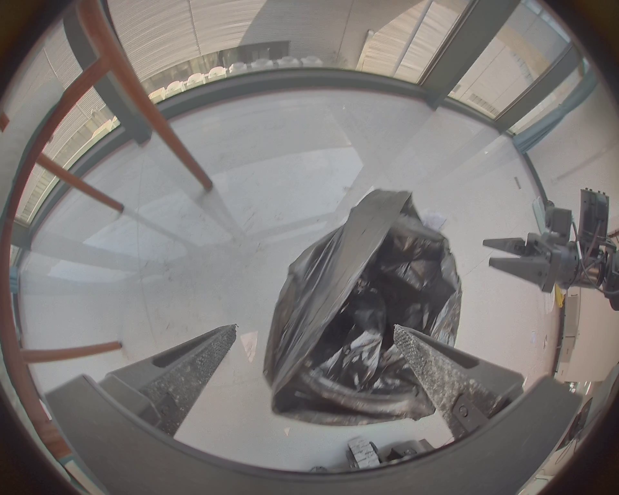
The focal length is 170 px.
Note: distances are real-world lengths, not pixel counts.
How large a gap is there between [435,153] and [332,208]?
60.8cm

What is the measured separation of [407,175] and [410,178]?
0.64 inches

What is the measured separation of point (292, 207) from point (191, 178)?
31.5 cm

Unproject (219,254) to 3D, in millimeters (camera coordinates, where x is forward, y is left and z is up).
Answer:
(381, 223, -16)

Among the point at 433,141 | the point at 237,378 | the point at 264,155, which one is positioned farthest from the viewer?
the point at 433,141

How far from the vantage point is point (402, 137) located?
55.8 centimetres

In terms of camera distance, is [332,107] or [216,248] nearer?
[216,248]

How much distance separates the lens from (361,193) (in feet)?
1.546

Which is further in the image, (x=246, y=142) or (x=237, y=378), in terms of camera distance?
(x=246, y=142)

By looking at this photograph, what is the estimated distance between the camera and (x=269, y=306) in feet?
1.234

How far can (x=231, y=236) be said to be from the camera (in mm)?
393

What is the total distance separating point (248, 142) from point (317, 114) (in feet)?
0.920

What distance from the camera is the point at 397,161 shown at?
1.717ft

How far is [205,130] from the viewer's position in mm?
438

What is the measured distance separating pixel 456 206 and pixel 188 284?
94.6 cm

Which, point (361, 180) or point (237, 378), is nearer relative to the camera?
point (237, 378)

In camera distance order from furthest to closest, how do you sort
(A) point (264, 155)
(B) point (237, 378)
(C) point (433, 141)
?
(C) point (433, 141) > (A) point (264, 155) > (B) point (237, 378)

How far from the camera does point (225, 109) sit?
46.3 cm

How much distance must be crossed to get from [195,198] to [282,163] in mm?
263

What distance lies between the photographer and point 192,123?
43.6 cm

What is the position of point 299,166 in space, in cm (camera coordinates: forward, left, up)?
(45.7, 3.2, 23.7)

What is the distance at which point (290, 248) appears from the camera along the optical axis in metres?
0.410

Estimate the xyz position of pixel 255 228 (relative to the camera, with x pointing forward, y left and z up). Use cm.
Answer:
(40.6, 13.6, 5.0)
